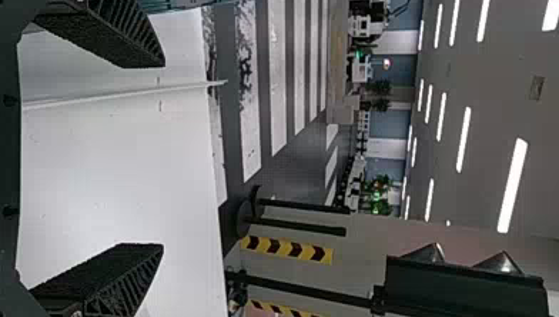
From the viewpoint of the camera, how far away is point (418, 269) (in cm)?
160.8

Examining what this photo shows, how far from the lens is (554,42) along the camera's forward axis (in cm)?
305.5

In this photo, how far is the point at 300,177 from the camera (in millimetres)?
4667

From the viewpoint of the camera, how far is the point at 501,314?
1.478m

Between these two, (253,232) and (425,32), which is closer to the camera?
(253,232)

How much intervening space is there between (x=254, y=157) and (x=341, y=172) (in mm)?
7681

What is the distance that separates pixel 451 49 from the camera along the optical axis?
7.289m

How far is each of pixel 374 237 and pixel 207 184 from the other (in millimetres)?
2388

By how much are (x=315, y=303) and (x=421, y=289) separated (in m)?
1.253

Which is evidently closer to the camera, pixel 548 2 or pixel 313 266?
pixel 313 266

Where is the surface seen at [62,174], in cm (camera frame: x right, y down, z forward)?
(-23.3, 1.8, 32.9)

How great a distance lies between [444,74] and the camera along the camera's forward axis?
25.751 feet

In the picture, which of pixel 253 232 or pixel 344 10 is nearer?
pixel 253 232

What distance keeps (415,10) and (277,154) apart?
38.762 ft

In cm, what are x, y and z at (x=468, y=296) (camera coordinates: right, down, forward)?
(93.7, 68.4, 152.6)

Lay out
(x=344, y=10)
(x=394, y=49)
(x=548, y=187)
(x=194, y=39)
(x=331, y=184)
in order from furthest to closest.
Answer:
(x=394, y=49) → (x=331, y=184) → (x=344, y=10) → (x=548, y=187) → (x=194, y=39)

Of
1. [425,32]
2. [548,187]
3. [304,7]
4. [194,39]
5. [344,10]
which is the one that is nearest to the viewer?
[194,39]

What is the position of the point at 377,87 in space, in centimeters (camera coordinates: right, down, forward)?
(419.9, -304.4, 1326.1)

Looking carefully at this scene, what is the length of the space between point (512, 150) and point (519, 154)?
0.259 metres

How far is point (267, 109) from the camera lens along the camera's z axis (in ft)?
10.077

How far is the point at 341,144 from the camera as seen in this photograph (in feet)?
31.642

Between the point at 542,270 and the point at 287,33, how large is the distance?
3158 mm

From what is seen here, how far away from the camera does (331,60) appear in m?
6.464
